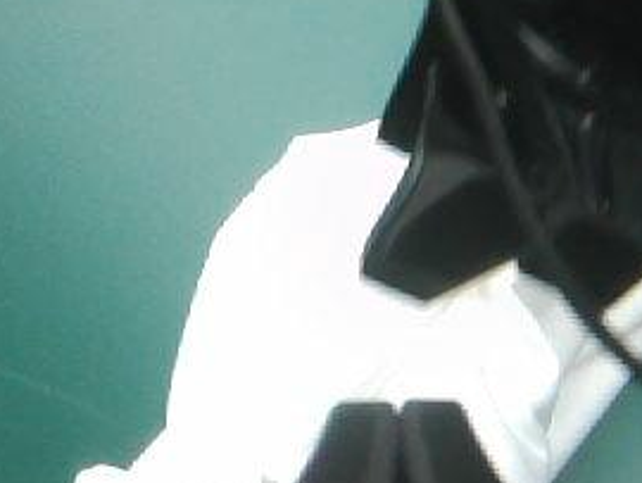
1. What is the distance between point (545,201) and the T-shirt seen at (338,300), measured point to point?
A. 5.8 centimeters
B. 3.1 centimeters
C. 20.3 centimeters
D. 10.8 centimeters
C. 20.3 centimeters
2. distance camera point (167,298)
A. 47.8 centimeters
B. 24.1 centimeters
A. 47.8 centimeters
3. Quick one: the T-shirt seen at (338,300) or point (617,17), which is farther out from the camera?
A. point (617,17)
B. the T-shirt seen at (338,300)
B. the T-shirt seen at (338,300)
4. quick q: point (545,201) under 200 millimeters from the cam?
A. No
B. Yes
A. No
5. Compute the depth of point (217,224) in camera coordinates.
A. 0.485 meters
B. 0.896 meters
A. 0.485 meters
